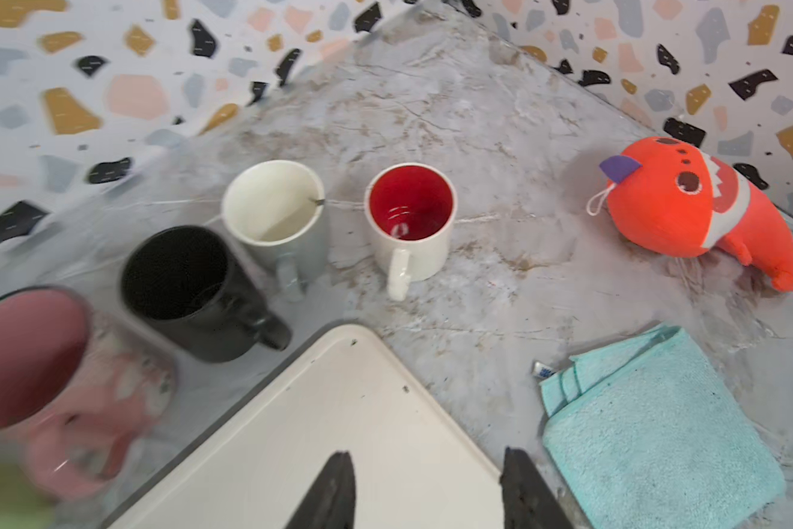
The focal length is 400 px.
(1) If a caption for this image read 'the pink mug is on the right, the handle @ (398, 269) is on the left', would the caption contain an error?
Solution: yes
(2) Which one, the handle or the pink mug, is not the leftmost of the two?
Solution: the handle
